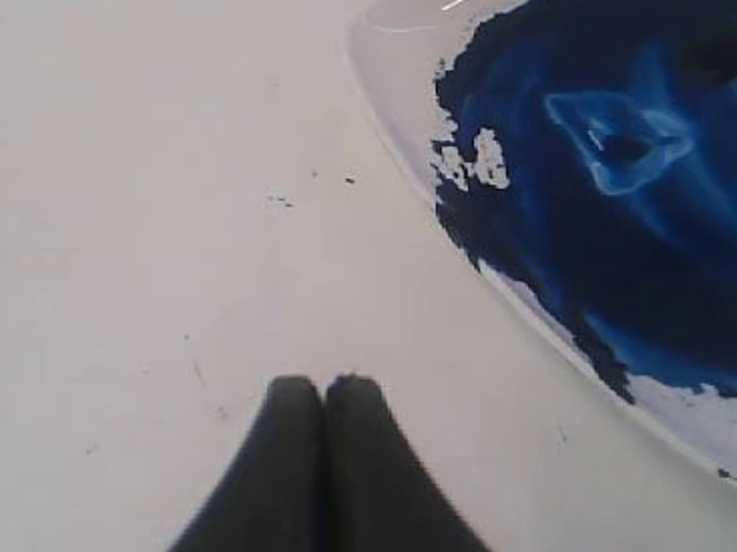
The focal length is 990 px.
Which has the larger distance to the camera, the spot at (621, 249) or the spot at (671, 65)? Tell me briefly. Probably the spot at (671, 65).
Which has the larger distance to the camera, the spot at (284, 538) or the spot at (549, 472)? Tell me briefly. Probably the spot at (549, 472).
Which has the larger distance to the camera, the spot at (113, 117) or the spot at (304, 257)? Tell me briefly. Probably the spot at (113, 117).
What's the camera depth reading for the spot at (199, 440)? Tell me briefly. 0.269 m, roughly.
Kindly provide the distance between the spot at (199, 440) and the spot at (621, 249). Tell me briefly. Roughly 0.135 m in a straight line.
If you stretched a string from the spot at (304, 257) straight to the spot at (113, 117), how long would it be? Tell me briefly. About 0.102 m apart.
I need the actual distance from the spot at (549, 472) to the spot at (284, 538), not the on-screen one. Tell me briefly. I'd say 0.187 m.
